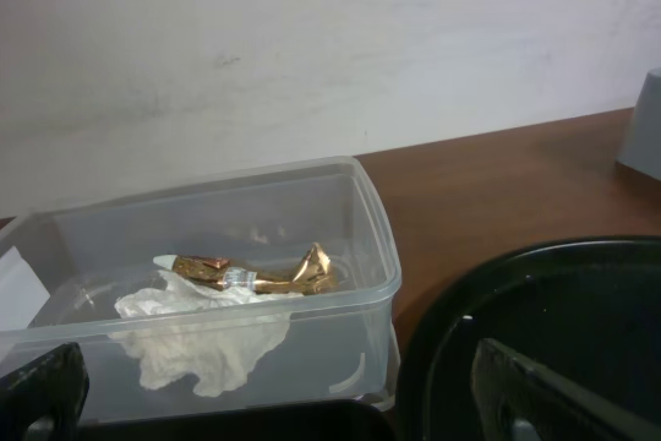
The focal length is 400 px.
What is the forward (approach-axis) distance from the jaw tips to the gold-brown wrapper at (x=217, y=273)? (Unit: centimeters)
23.4
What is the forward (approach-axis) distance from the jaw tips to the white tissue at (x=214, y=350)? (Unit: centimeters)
10.4
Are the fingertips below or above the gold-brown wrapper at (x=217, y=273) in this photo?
below
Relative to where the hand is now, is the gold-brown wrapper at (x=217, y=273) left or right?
left
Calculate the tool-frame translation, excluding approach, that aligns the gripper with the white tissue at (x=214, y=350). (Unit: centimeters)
left: 3.9 / down: 9.8
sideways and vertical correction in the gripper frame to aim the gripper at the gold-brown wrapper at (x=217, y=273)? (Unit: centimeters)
left: 5.9 / down: 13.0
